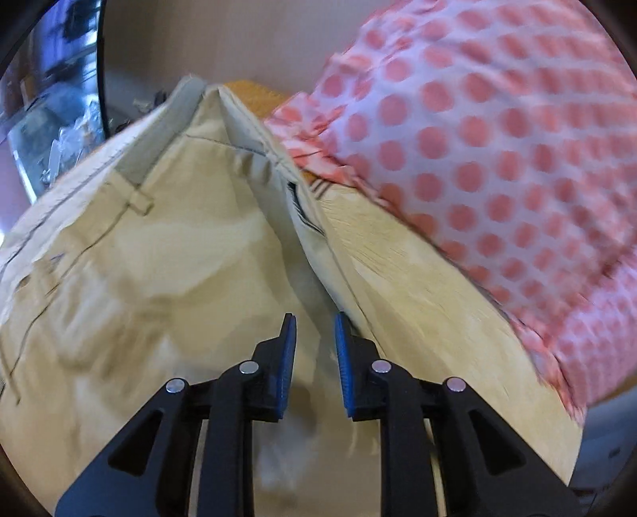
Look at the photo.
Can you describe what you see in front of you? My dark gripper with blue-tipped fingers is in front of a beige garment lying on a pale yellow surface, next to pink polka-dot fabric.
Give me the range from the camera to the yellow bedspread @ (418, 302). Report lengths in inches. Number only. 8.0
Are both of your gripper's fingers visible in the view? Yes, both are visible.
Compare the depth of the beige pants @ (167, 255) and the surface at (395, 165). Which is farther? surface at (395, 165)
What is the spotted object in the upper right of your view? A pink polka-dot pillow
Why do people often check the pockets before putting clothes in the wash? To take out things like tissues, coins or keys that could get damaged or make a mess.
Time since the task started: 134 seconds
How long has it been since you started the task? 134 seconds
